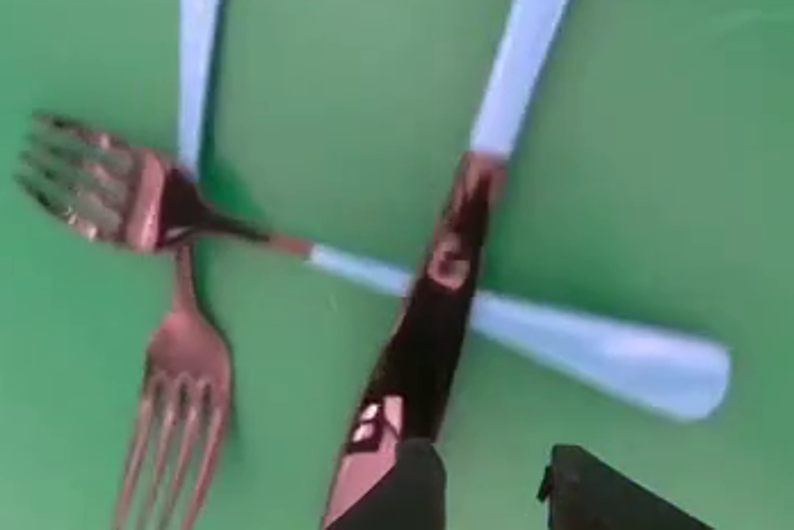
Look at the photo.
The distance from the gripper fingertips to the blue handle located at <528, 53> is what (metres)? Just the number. 0.089
